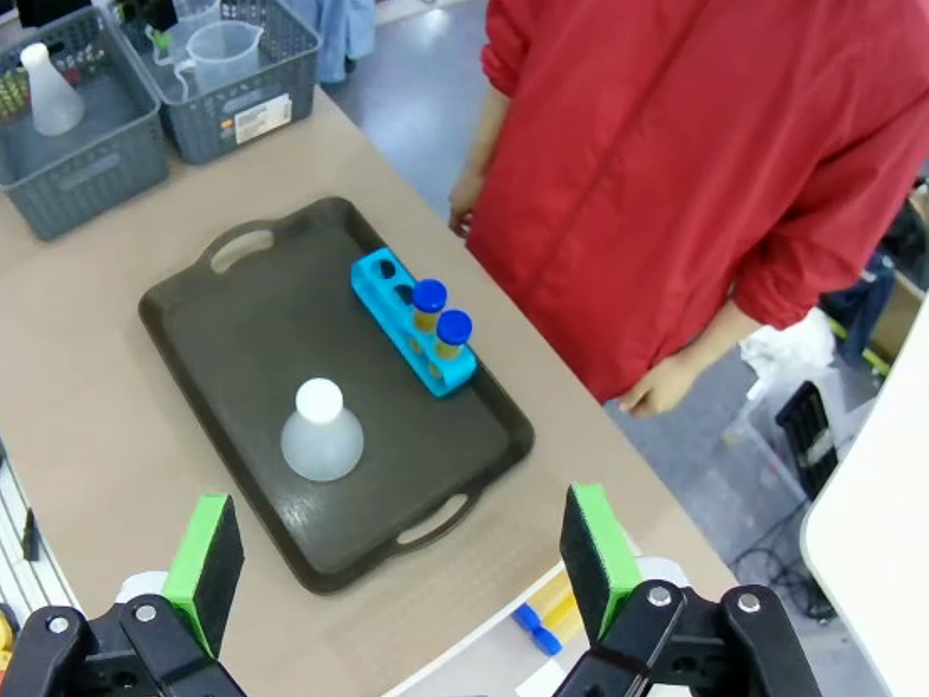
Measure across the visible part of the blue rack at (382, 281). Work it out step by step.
True size ≈ 17.2 cm
Edges: (362, 259), (461, 384)
Size in pixels = √((461 - 362)² + (384 - 259)²) = 159 px
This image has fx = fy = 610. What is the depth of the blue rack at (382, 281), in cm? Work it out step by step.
Depth = focal length × true size / size in pixels = 610 × 17.2 / 159 = 66.0 cm
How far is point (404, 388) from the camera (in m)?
0.660
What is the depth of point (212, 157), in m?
0.780
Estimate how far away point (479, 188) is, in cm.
83.0
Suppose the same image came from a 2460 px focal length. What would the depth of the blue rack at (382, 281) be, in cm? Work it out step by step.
Depth = focal length × true size / size in pixels = 2460 × 17.2 / 159 = 266.1 cm
